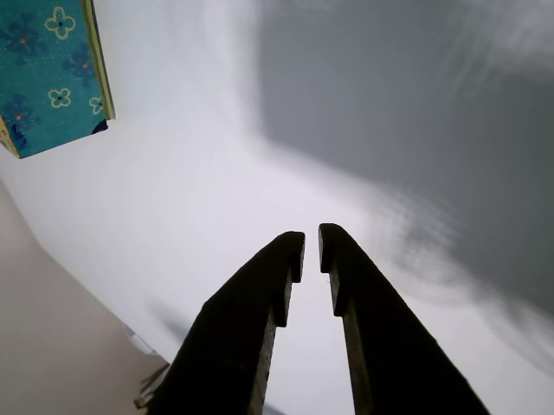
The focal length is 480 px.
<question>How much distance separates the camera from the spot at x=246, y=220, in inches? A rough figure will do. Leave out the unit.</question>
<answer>8</answer>
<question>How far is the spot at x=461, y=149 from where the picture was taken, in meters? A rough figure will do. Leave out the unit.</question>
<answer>0.14</answer>
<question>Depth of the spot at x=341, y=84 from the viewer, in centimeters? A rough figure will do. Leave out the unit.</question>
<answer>15</answer>
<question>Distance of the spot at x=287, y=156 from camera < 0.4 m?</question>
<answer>Yes.</answer>
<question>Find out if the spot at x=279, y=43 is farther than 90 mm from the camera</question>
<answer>Yes.</answer>
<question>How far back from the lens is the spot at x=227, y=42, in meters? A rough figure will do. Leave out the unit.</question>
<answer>0.17</answer>
